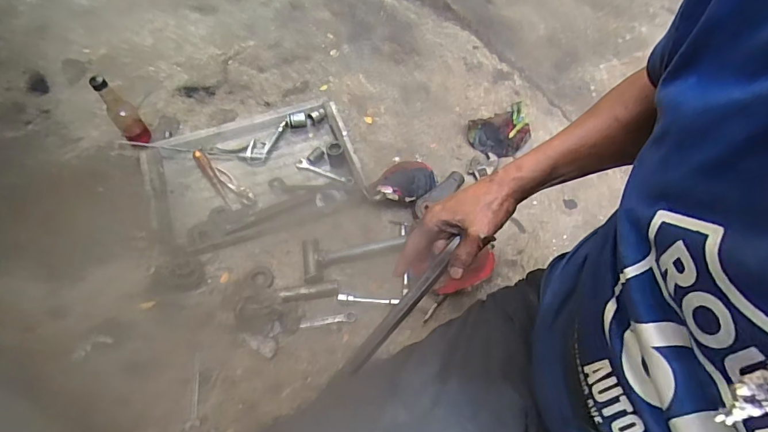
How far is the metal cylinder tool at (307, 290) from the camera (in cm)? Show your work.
Edge pixels: (278, 296), (338, 287)
Actual size across the view ≈ 12.1 cm
Size in pixels = √((338 - 278)² + (296 - 287)²) = 61 px
Focal length ≈ 420 px
Depth = focal length · actual size / size in pixels = 420 · 12.1 / 61 = 83.3 cm
